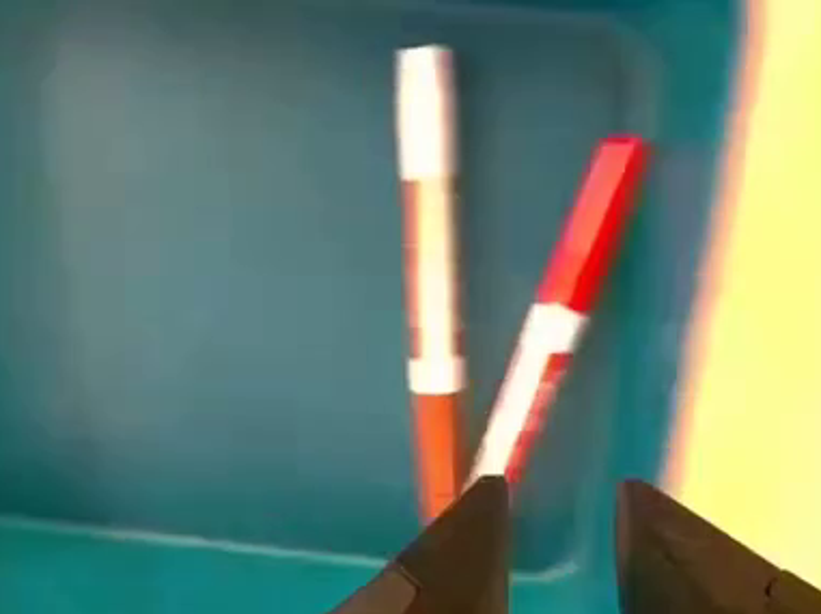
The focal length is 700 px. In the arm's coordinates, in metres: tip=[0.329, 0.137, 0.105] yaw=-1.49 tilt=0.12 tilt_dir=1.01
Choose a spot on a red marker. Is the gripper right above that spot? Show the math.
Red marker: at (557, 302)
Where the gripper would land: (577, 368)
Error right in the picture ~ -0.005 m
Error up in the picture ~ 0.020 m
Picture right, in the arm's axes = (cos(yaw), sin(yaw)) = (cos(-1.49), sin(-1.49)) = (0.081, -0.997)
Picture up, in the arm's axes = (-sin(yaw), cos(yaw)) = (0.997, 0.081)
Move = error right * picture right + error up * picture up = -0.005 * (0.081, -0.997) + 0.020 * (0.997, 0.081) = (0.020, 0.007) m
Goal = tip + move = (0.329, 0.137) + (0.020, 0.007) = (0.349, 0.144) m
Length of the move = sqrt(0.020**2 + 0.007**2) = 0.021 m
Lined up (within 0.02 m)? 0.021 >= 0.02, so no
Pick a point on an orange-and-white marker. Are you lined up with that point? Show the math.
Orange-and-white marker: at (429, 257)
Where the gripper would land: (577, 368)
Error right in the picture ~ -0.040 m
Error up in the picture ~ 0.032 m
Picture right, in the arm's axes = (cos(yaw), sin(yaw)) = (cos(-1.49), sin(-1.49)) = (0.081, -0.997)
Picture up, in the arm's axes = (-sin(yaw), cos(yaw)) = (0.997, 0.081)
Move = error right * picture right + error up * picture up = -0.040 * (0.081, -0.997) + 0.032 * (0.997, 0.081) = (0.029, 0.042) m
Goal = tip + move = (0.329, 0.137) + (0.029, 0.042) = (0.358, 0.179) m
Length of the move = sqrt(0.029**2 + 0.042**2) = 0.051 m
Lined up (within 0.02 m)? 0.051 >= 0.02, so no
